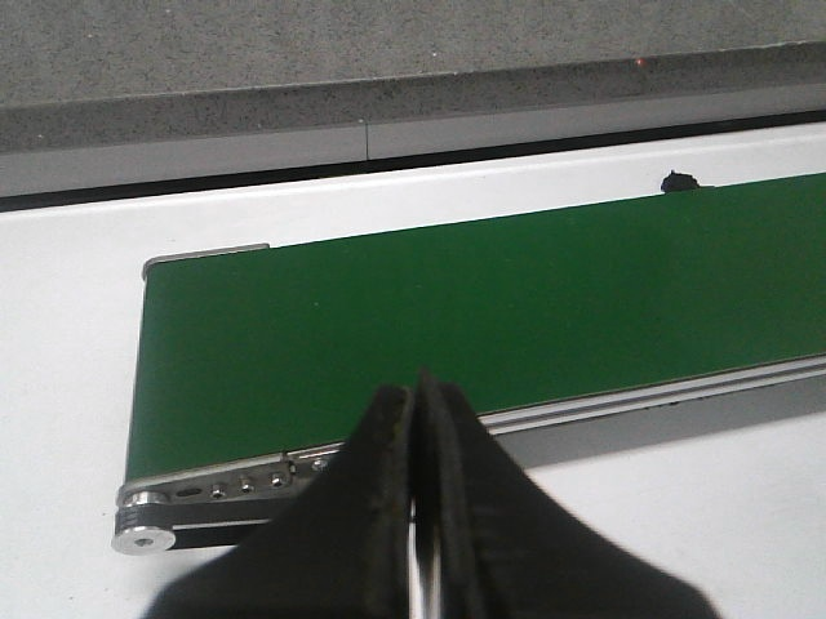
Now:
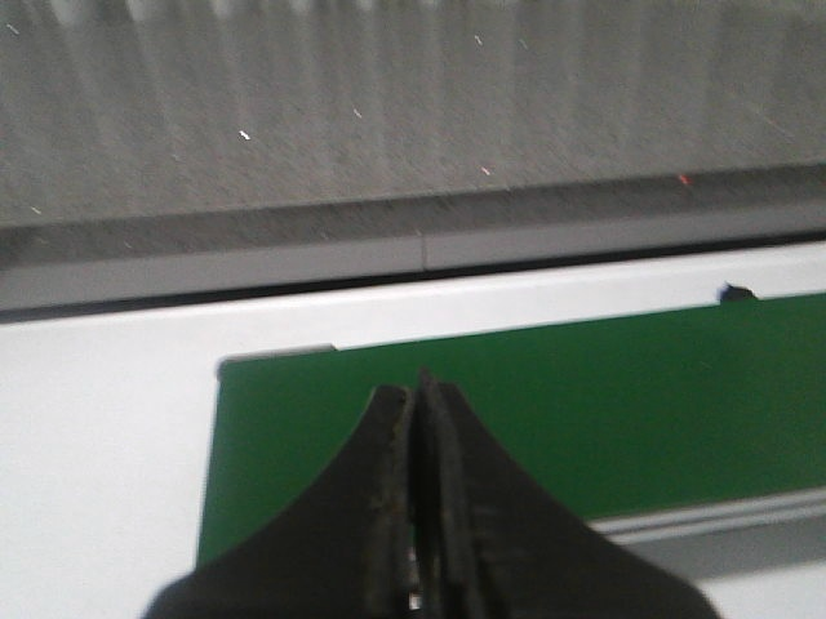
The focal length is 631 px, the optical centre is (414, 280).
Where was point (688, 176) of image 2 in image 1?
[644, 59]
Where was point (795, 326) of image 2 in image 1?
[735, 218]
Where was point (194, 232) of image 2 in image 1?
[113, 121]
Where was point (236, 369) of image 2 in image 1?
[165, 270]
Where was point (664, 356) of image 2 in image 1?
[604, 251]
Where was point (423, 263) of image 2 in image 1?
[365, 153]
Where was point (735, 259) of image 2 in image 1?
[684, 147]
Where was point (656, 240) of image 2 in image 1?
[607, 127]
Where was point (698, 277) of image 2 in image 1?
[646, 164]
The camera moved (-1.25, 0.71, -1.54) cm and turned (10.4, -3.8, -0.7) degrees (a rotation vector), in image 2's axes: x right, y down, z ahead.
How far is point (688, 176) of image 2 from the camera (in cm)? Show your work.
Match in image 1: (644, 59)
Lens distortion: small
Corrected for the turn = (644, 59) rotated by (-10.4, 3.8, 0.7) degrees = (683, 180)
Shift in x = 683 - 688 = -5 px, too small to triangulate
Estimated depth ≈ 57.4 cm
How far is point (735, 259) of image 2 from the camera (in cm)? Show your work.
Match in image 1: (684, 147)
Lens distortion: small
Corrected for the turn = (684, 147) rotated by (-10.4, 3.8, 0.7) degrees = (730, 265)
Shift in y = 265 - 259 = 6 px, too small to triangulate
Estimated depth ≈ 61.8 cm
